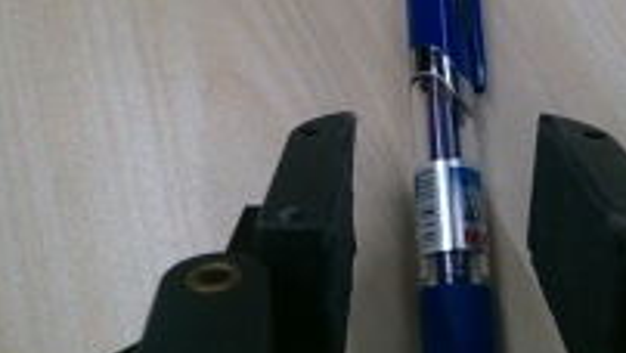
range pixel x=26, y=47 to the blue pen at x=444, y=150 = 0.09 m
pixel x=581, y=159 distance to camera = 0.08 m
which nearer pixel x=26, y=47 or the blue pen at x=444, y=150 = The blue pen at x=444, y=150
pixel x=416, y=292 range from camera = 0.12 m
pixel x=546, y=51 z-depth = 0.13 m
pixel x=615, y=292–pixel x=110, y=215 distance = 0.09 m
